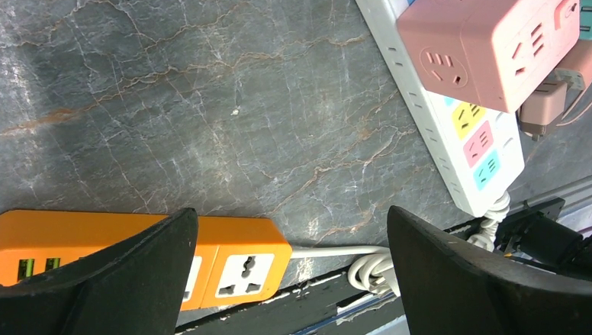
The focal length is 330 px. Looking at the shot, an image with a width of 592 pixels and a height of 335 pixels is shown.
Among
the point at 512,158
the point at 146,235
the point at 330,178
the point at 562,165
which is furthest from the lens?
the point at 562,165

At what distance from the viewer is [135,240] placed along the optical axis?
102 mm

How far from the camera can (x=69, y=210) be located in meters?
0.17

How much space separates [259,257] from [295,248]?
6.3 cm

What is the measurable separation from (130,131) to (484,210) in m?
0.34

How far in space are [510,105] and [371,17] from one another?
94 millimetres

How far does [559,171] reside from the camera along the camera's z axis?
49.2 cm

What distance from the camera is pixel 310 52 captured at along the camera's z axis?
20.3 cm

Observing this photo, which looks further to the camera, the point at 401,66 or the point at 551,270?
the point at 551,270

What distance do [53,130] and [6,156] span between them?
0.074 ft

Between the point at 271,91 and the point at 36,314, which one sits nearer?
the point at 36,314

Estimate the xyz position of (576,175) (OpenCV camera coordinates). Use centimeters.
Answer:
(46.3, 1.3, 54.0)

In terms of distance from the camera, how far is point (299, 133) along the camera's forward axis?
224 mm

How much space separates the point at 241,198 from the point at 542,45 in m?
0.19

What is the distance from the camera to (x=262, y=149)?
0.21m

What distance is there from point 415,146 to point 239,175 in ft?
0.54

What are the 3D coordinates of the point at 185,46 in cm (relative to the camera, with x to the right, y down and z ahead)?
(-5.6, -6.1, 16.7)

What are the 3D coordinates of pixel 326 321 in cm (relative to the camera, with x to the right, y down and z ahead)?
(3.1, 15.9, 33.6)

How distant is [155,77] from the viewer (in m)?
0.17

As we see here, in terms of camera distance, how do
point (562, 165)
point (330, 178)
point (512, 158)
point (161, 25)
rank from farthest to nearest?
point (562, 165)
point (512, 158)
point (330, 178)
point (161, 25)

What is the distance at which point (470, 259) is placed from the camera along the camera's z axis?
86mm

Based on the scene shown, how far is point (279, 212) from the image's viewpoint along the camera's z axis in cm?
24.5
